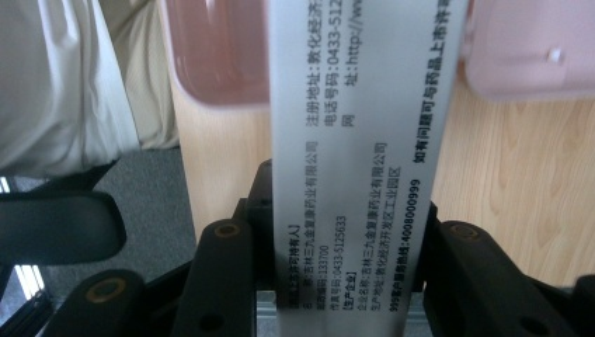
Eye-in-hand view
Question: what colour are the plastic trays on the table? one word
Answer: pink

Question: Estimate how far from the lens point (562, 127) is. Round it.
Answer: 31 cm

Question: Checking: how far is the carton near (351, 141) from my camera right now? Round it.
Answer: 6 cm

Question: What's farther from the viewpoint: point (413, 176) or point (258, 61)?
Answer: Point (258, 61)

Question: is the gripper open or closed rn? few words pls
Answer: closed on something

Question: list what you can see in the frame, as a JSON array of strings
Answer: ["white box with Chinese text", "black gripper", "two pink trays", "wooden table", "chair armrest", "person's clothing", "grey carpet"]

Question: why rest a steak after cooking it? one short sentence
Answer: Resting lets the juices settle so less runs out when you cut it.

